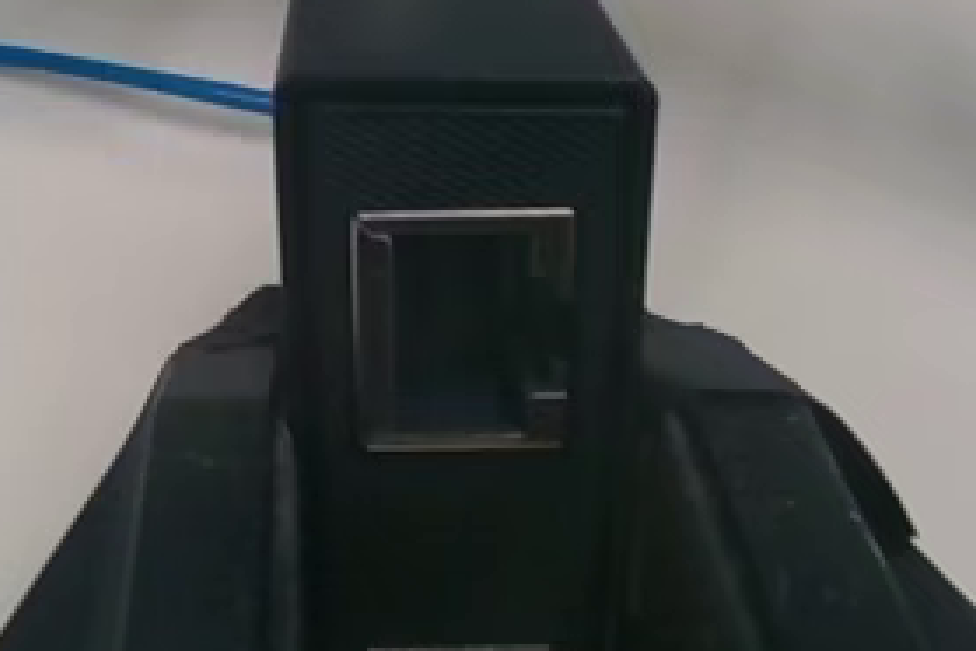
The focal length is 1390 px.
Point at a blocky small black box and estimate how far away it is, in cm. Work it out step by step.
Position in the image: (463, 260)
Edge pixels: (288, 402), (634, 402)
Size in pixels = 634 - 288 = 346 px
Actual size ≈ 1.9 cm
Distance from the camera = focal length × actual size / size in pixels = 1390 × 1.9 / 346 = 7.6 cm
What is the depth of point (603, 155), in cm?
7.5
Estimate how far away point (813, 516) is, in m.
0.068
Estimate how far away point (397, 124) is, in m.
0.075
